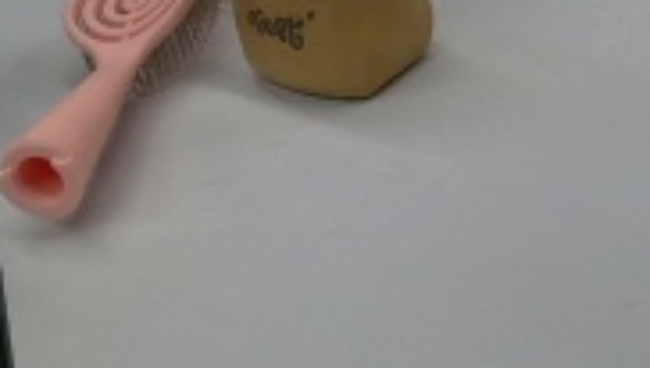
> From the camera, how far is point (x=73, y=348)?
The distance between the lens and point (x=73, y=348) is 22.7 cm.
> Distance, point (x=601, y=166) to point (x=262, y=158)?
distance from point (x=601, y=166) to point (x=262, y=158) is roughly 12.2 cm
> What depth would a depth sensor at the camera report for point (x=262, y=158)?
Seen from the camera, point (x=262, y=158) lies at a depth of 29.6 cm.
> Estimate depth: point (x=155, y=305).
The depth of point (x=155, y=305) is 23.7 cm.
